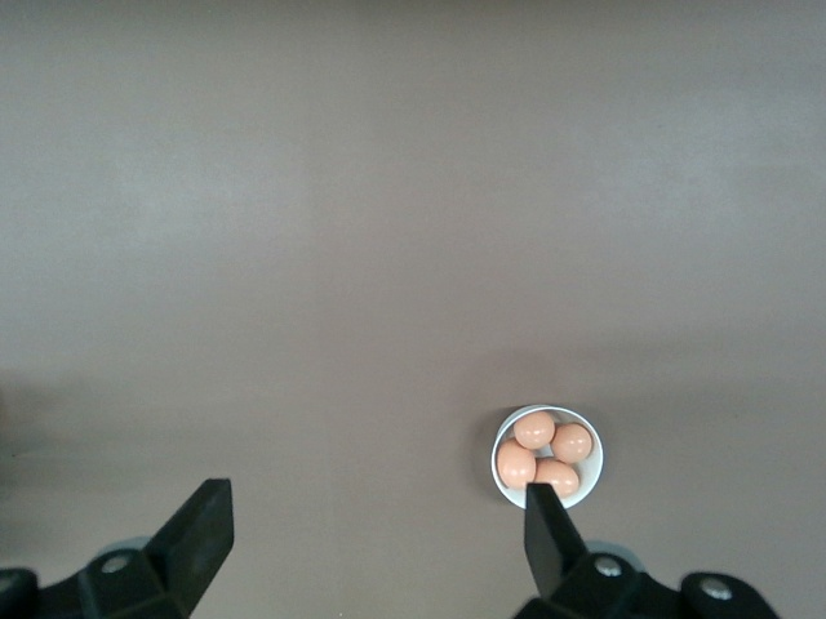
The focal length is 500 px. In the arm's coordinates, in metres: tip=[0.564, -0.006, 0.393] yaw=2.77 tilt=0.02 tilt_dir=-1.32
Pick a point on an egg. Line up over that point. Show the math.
Egg: at (514, 461)
Spot straight below the gripper: (406, 328)
Gap right in the image ≈ 0.113 m
Gap up in the image ≈ -0.135 m
Image right, in the arm's axes = (cos(yaw), sin(yaw)) = (cos(2.77), sin(2.77)) = (-0.932, 0.363)
Image up, in the arm's axes = (-sin(yaw), cos(yaw)) = (-0.363, -0.932)
Move = gap right * image right + gap up * image up = 0.113 * (-0.932, 0.363) + (-0.135) * (-0.363, -0.932) = (-0.056, 0.167) m
Target = tip + move = (0.564, -0.006) + (-0.056, 0.167) = (0.508, 0.161) m
Length of the move = sqrt((-0.056)^2 + 0.167^2) = 0.176 m
Lined up to begin with (within 0.02 m)? 0.176 >= 0.02, so no
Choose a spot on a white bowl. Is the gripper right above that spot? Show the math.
White bowl: at (589, 470)
Spot straight below the gripper: (406, 328)
Gap right in the image ≈ 0.195 m
Gap up in the image ≈ -0.150 m
Image right, in the arm's axes = (cos(yaw), sin(yaw)) = (cos(2.77), sin(2.77)) = (-0.932, 0.363)
Image up, in the arm's axes = (-sin(yaw), cos(yaw)) = (-0.363, -0.932)
Move = gap right * image right + gap up * image up = 0.195 * (-0.932, 0.363) + (-0.150) * (-0.363, -0.932) = (-0.127, 0.211) m
Target = tip + move = (0.564, -0.006) + (-0.127, 0.211) = (0.437, 0.205) m
Length of the move = sqrt((-0.127)^2 + 0.211^2) = 0.246 m
Lined up (within 0.02 m)? 0.246 >= 0.02, so no
